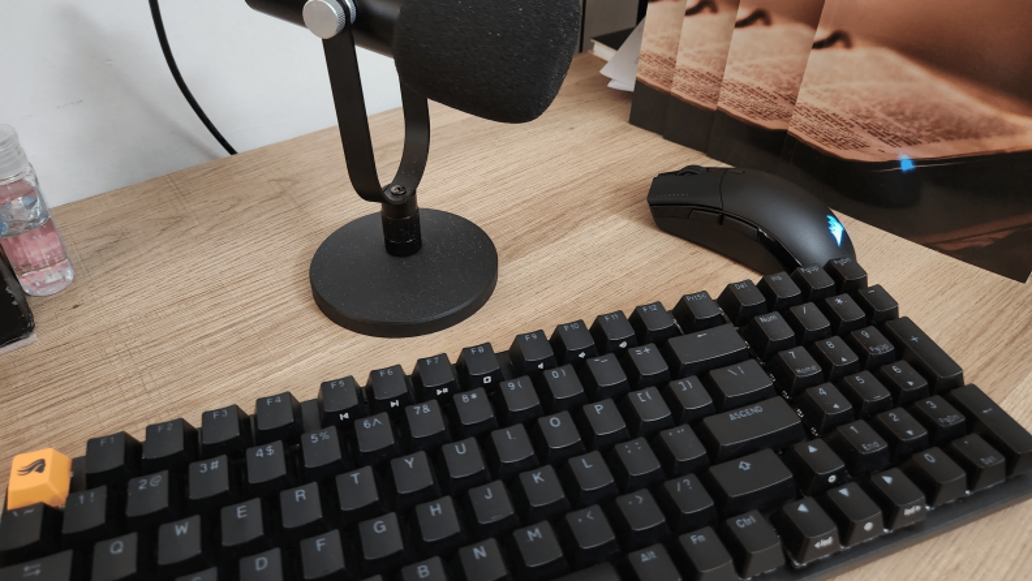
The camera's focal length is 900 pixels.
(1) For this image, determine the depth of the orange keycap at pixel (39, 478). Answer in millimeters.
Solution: 290
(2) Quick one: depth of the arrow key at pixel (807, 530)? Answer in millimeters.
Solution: 289
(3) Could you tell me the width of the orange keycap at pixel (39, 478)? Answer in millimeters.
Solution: 20
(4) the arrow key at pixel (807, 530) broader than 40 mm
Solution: No
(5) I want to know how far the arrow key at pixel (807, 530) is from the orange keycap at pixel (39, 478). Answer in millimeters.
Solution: 246
